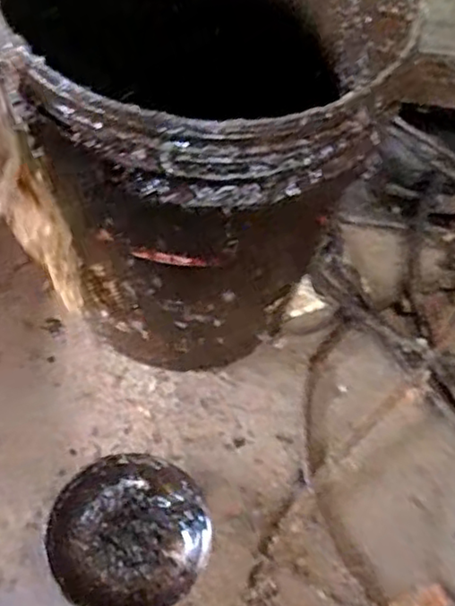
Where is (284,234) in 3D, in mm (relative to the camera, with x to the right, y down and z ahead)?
(43, -53, 509)

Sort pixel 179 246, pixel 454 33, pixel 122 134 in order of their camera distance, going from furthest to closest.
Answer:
1. pixel 454 33
2. pixel 179 246
3. pixel 122 134

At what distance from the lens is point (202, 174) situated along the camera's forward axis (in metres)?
0.42

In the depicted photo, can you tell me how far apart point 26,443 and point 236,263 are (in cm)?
31.1

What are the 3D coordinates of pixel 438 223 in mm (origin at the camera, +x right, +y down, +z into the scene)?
(271, -102, 869)

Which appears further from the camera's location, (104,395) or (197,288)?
(104,395)

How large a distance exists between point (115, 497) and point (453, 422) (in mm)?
369

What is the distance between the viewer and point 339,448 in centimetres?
67.5

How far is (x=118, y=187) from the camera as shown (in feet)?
1.45

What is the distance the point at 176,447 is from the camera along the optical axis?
0.67 m

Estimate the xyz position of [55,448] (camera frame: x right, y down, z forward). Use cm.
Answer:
(-18.0, 15.2, 66.0)

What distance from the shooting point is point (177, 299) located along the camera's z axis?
56.8cm

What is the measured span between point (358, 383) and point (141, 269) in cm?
31.6

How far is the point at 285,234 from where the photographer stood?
20.05 inches

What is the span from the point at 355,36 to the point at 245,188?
0.734 feet

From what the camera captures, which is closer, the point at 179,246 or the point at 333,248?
the point at 179,246

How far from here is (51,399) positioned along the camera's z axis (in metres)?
0.69

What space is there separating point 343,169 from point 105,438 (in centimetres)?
37.8

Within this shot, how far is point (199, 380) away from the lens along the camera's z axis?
2.339 feet

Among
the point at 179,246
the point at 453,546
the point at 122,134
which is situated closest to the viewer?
the point at 122,134

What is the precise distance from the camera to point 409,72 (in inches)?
30.93

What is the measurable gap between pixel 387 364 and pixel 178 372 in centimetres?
23.6

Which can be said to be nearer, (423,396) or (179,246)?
(179,246)
